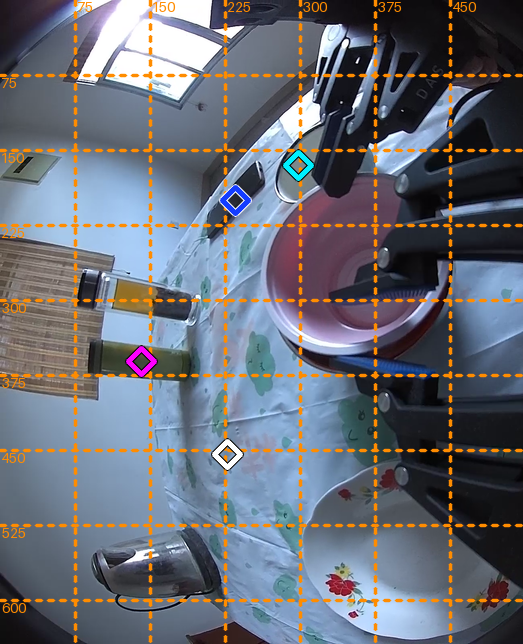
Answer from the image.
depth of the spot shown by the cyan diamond 22.6cm.
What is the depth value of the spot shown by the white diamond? 29.6cm.
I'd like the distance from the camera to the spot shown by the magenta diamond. 36.6cm.
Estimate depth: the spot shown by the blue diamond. 37.6cm.
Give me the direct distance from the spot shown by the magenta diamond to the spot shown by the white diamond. 20.9cm.
